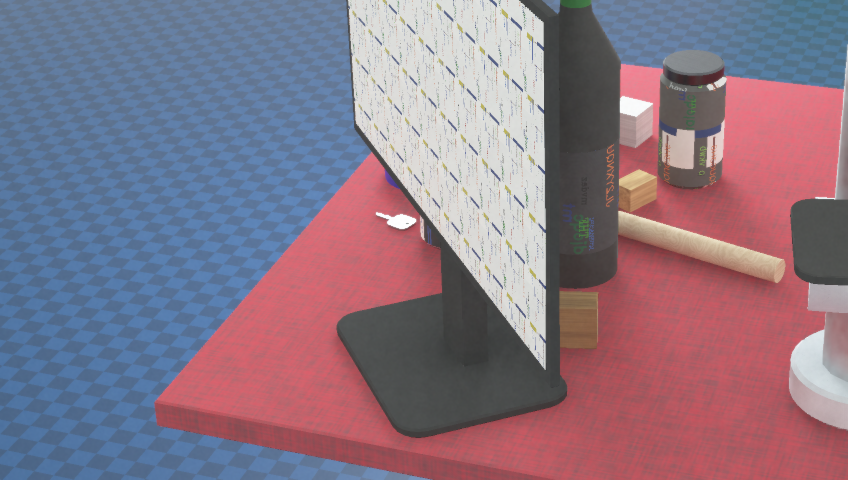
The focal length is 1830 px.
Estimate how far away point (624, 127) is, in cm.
213.3
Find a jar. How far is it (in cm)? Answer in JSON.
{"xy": [691, 119], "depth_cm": 199.3}
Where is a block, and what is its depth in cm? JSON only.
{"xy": [635, 121], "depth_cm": 212.0}
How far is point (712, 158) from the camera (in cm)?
202.3
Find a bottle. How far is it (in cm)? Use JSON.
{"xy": [587, 148], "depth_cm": 178.6}
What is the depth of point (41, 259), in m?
3.191
